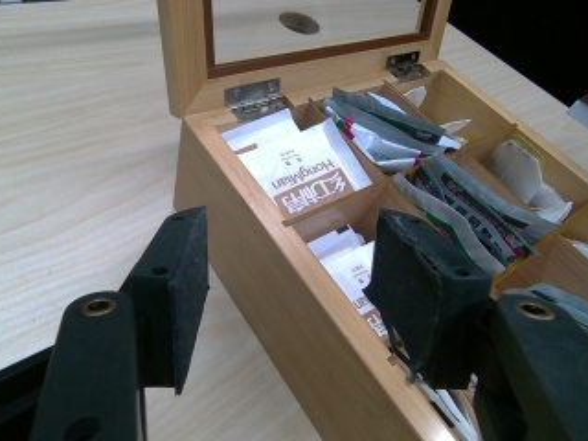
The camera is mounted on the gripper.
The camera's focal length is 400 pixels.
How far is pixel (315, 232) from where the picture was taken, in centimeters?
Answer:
20.4 cm
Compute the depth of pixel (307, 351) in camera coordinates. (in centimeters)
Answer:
18.0 cm
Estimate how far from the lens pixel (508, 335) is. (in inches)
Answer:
2.6 in
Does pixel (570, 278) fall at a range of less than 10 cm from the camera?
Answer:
No
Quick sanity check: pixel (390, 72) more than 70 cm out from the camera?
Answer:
No
